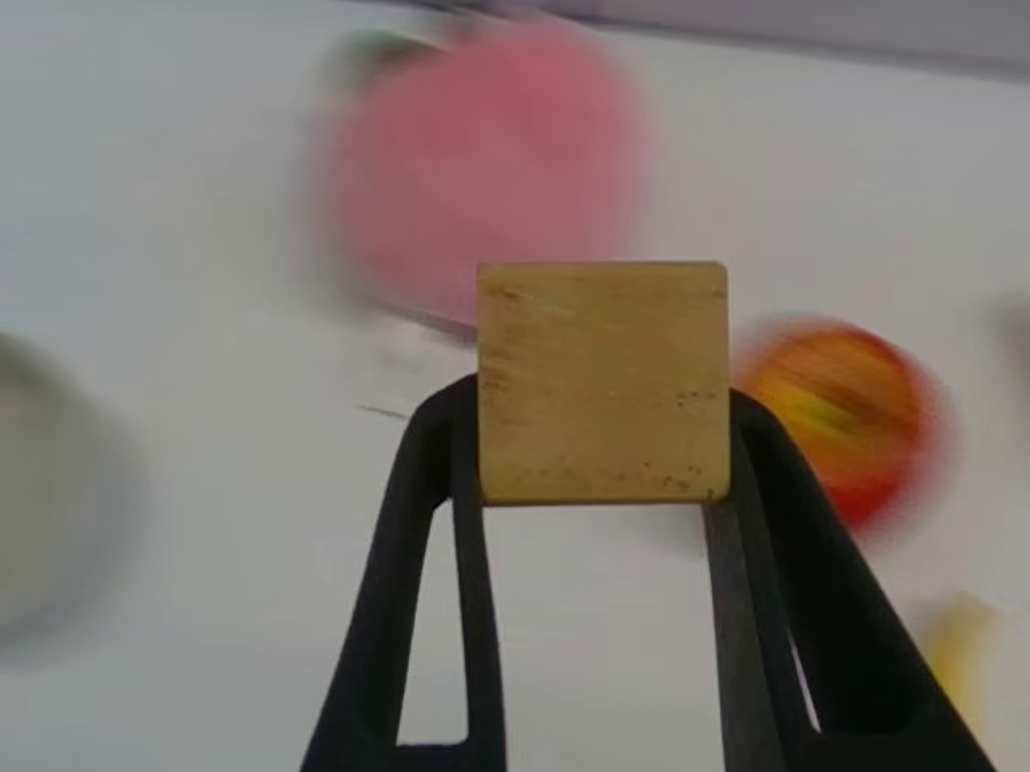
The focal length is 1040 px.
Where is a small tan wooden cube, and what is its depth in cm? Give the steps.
Position in the image: (604, 334)
Edge pixels: (478, 383), (727, 383)
Apparent size = 727 - 478 = 249 px
True size: about 2.7 cm
Distance from the camera = focal length * true size / apparent size = 1040 * 2.7 / 249 = 11.3 cm
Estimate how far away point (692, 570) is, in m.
0.408
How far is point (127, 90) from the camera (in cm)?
49.4
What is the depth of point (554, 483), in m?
0.113
